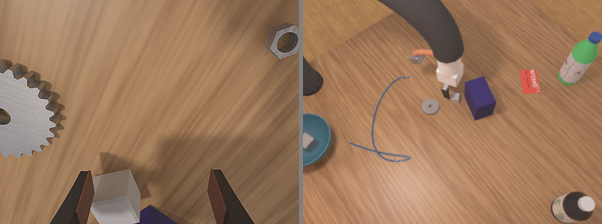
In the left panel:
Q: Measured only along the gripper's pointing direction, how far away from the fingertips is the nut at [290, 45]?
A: around 14 millimeters
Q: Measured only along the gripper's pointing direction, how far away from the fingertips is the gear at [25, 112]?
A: around 9 millimeters
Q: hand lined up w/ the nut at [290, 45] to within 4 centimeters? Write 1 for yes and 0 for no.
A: 0
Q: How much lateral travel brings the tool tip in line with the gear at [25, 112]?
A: 62 millimeters left
